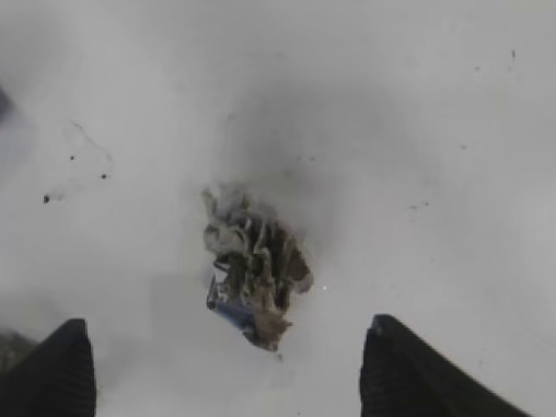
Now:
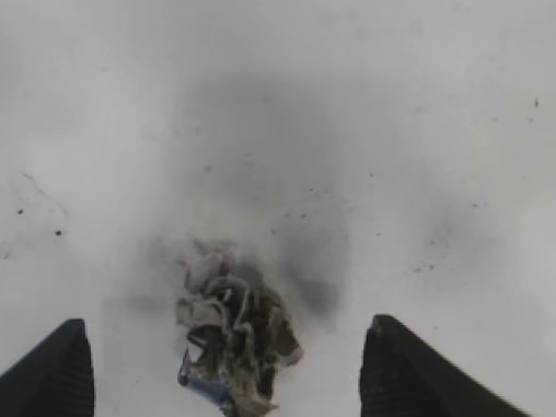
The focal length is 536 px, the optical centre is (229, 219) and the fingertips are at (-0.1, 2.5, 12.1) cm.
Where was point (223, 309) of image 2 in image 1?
[244, 236]
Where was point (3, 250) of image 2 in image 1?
[58, 191]
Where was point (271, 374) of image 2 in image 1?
[286, 291]
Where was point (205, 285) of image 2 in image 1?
[228, 216]
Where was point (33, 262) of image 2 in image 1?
[82, 202]
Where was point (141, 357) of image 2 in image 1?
[174, 285]
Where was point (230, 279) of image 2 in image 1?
[250, 211]
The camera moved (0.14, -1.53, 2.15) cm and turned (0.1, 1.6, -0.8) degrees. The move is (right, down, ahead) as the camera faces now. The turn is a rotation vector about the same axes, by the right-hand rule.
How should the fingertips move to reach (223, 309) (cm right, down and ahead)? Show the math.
Same point in image 1: (244, 236)
Lens distortion: small
Corrected for the turn = (244, 236) rotated by (-0.1, -1.6, 0.8) degrees = (229, 237)
Disparity in y = 237 − 309 = -72 px
Pixels from centre = 237 − 219 = 18 px
Depth = (focal length × move down − pixels from centre × move ahead) ÷ disparity = (536 × (-1.53) − 18 × 2.15) ÷ (-72) = (-820.08 − 38.7) ÷ (-72) = -858.78 ÷ (-72) = 11.9 cm
Right of the camera = (x − centre x) × depth ÷ focal length = (223 − 229) × 11.9 ÷ 536 = -0.1 cm
Down from the camera = (y − centre y) × depth ÷ focal length = (309 − 219) × 11.9 ÷ 536 = 2.0 cm
Offset = (right, down, depth) − fingertips = (-0.1, 2.0, 11.9) − (-0.1, 2.5, 12.1) = (0.0, -0.5, -0.2) cm
Between the fingers? yes
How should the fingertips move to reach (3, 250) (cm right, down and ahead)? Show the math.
Same point in image 1: (58, 191)
Lens distortion: small
Corrected for the turn = (58, 191) rotated by (-0.1, -1.6, 0.8) degrees = (42, 189)
Disparity in y = 189 − 250 = -61 px
Pixels from centre = 189 − 219 = -30 px
Depth = (focal length × move down − pixels from centre × move ahead) ÷ disparity = (536 × (-1.53) − (-30) × 2.15) ÷ (-61) = (-820.08 − (-64.5)) ÷ (-61) = -755.58 ÷ (-61) = 12.4 cm
Right of the camera = (x − centre x) × depth ÷ focal length = (3 − 229) × 12.4 ÷ 536 = -5.2 cm
Down from the camera = (y − centre y) × depth ÷ focal length = (250 − 219) × 12.4 ÷ 536 = 0.7 cm
Offset = (right, down, depth) − fingertips = (-5.2, 0.7, 12.4) − (-0.1, 2.5, 12.1) = (-5.1, -1.8, 0.3) cm
Between the fingers? no
